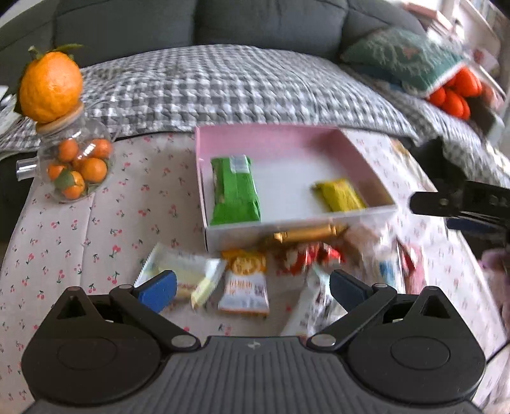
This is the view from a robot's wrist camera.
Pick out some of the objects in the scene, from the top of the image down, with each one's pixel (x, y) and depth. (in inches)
- green cushion: [422, 66]; 19.6 in
- orange fruit: [437, 98]; 23.9 in
- orange fruit: [103, 148]; 11.8 in
- orange fruit: [68, 149]; 9.9 in
- glass jar: [75, 155]; 10.4 in
- pink storage box: [287, 160]; 14.8 in
- orange fruit: [76, 163]; 10.8 in
- orange fruit: [54, 169]; 9.7 in
- orange fruit: [93, 170]; 11.4 in
- orange fruit: [73, 192]; 10.8 in
- yellow snack packet: [339, 195]; 12.0 in
- green snack packet: [236, 200]; 10.0 in
- red candy wrapper: [297, 260]; 9.2 in
- clear plastic snack packet: [198, 276]; 8.8 in
- clear plastic snack packet: [245, 290]; 8.9 in
- clear plastic snack packet: [316, 309]; 7.8 in

